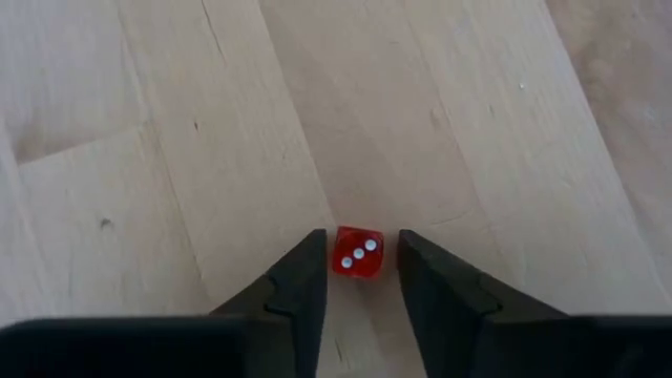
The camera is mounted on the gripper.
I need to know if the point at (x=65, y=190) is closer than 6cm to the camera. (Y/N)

N

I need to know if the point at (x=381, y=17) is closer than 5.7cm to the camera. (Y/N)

N

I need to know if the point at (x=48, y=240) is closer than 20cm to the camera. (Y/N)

Y

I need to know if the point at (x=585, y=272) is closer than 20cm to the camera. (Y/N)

Y

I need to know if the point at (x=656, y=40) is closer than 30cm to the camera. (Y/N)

Y

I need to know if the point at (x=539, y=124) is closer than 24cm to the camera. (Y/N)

Y

